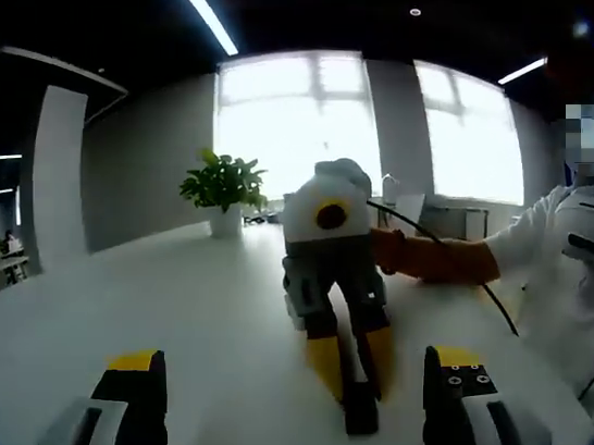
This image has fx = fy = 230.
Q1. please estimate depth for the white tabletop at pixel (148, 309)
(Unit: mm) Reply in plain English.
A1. About 249 mm.

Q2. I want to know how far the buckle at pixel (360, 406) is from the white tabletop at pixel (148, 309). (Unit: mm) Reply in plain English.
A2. Around 283 mm.

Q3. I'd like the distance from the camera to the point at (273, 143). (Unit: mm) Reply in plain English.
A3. Around 2253 mm.

